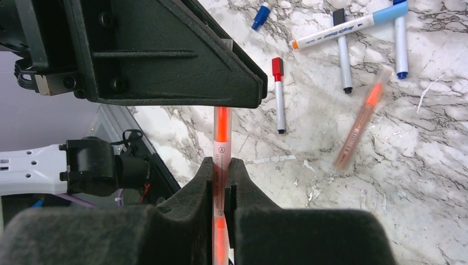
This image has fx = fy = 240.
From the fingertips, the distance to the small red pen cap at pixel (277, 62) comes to 219 millimeters.
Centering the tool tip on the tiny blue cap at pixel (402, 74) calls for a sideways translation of 177 millimeters to the right.
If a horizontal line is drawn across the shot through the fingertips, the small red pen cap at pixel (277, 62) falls above it.
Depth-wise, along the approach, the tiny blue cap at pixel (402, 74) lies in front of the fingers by 116 millimeters.
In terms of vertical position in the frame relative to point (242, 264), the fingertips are further up.
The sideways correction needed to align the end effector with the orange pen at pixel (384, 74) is 165 millimeters to the right.
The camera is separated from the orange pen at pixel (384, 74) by 249 millimeters.
